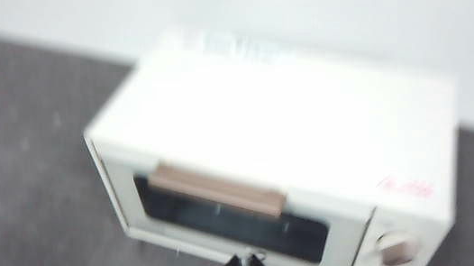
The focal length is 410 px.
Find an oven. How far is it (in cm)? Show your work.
Pixel: (293, 124)
Edges: (87, 127), (455, 200)
Size in pixels = √((455 - 87)² + (200 - 127)²) = 375 px
Physical size ≈ 36.0 cm
Depth = focal length · physical size / size in pixels = 410 · 36.0 / 375 = 39.4 cm
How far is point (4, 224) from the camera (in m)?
0.587
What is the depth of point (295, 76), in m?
0.472
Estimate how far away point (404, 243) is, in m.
0.379
